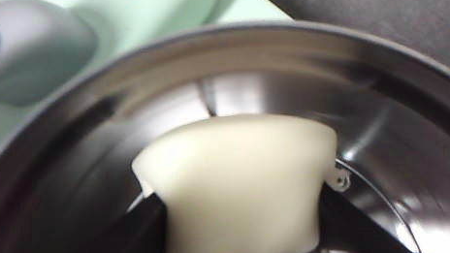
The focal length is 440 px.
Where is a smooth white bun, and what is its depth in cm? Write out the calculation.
Position in the image: (239, 192)
Endpoints: (165, 204), (341, 171)
Size in the image = √((341 - 165)² + (204 - 171)²) = 179 px
Real size ≈ 4.4 cm
Depth = focal length × real size / size in the image = 440 × 4.4 / 179 = 10.8 cm
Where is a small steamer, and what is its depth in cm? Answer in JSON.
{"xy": [428, 151], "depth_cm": 10.8}
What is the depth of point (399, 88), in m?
0.101
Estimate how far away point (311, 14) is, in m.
0.251
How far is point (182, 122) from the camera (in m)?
0.120
